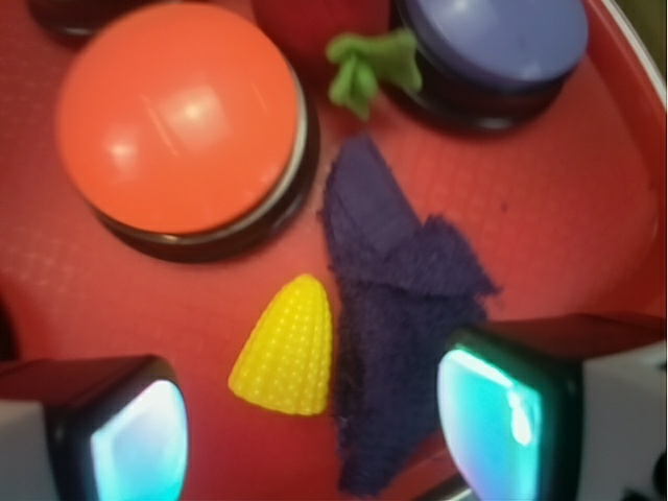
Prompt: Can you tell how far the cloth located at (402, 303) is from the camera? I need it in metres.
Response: About 0.117 metres.

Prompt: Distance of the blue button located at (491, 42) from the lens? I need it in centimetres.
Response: Around 10.6 centimetres.

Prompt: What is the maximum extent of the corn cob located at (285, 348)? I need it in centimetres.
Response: I make the corn cob located at (285, 348) about 3.9 centimetres.

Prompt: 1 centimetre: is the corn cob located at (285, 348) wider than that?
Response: yep

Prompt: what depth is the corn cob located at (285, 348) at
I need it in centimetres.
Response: Approximately 10.5 centimetres.

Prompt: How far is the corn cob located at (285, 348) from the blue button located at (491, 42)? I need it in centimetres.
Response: approx 11.8 centimetres

